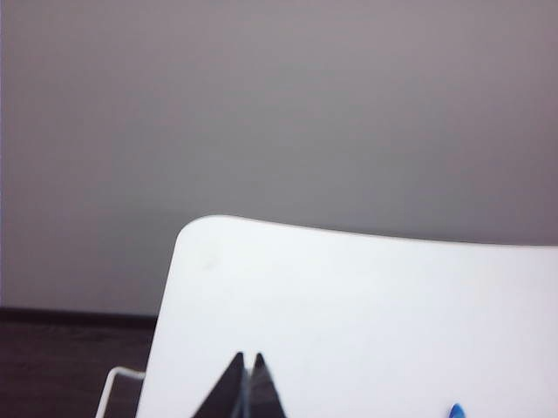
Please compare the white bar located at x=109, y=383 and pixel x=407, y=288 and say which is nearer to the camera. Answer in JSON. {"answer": "white bar located at x=109, y=383"}
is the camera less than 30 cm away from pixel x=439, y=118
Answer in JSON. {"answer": false}
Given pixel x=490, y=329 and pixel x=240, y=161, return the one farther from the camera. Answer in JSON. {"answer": "pixel x=240, y=161"}
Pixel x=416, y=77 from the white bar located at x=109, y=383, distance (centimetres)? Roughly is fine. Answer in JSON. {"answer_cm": 67}
